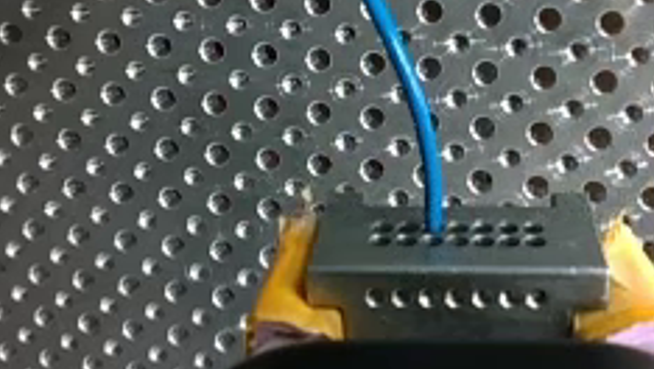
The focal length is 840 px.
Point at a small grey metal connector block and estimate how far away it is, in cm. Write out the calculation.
Position in the image: (493, 280)
Edge pixels: (311, 266), (605, 266)
Size in the image = 605 - 311 = 294 px
Physical size ≈ 4.1 cm
Distance from the camera = focal length · physical size / size in the image = 840 · 4.1 / 294 = 11.7 cm
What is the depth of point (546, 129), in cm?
29.5
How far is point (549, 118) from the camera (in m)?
0.290
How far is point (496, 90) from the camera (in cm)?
29.0
